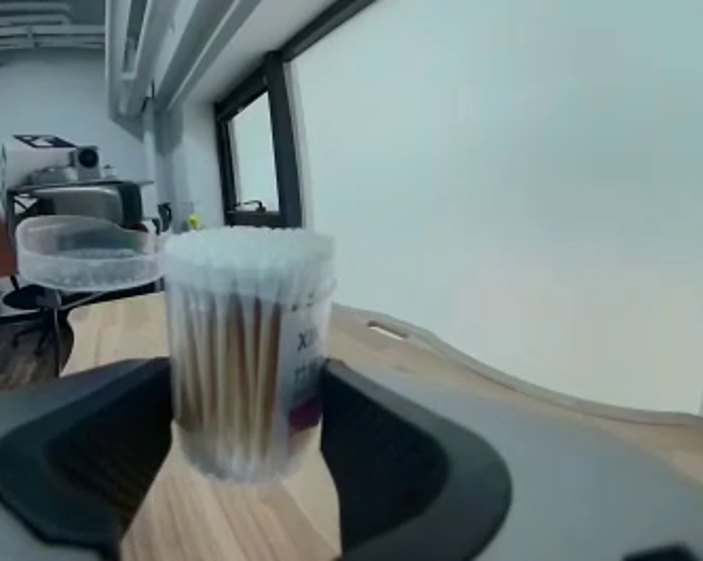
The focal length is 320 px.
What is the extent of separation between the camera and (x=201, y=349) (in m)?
0.079

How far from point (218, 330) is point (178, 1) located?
1561 mm

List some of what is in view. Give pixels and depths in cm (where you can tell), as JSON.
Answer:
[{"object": "cotton swab container", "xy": [248, 342], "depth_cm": 7.8}, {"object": "clear lid", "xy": [81, 247]}]

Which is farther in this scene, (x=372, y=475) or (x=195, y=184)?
(x=195, y=184)

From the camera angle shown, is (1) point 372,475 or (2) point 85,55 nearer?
(1) point 372,475

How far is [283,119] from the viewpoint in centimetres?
140.0

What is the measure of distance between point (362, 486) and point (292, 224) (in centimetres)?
153.0

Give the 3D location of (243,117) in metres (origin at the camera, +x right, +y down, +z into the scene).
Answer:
(-0.663, -1.061, 1.781)

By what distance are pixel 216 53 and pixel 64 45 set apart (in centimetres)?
181.4

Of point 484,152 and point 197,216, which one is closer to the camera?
point 484,152

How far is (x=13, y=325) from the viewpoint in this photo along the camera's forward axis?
178.9cm

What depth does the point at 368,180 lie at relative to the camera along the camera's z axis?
3.945 ft

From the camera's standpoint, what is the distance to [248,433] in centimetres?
8.7

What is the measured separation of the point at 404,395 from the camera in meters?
0.082

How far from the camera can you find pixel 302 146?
1.446m

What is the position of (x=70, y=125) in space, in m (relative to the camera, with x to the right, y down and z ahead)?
(-2.383, -1.279, 1.783)

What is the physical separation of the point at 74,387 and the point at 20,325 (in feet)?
10.766

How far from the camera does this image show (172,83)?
175.4 centimetres
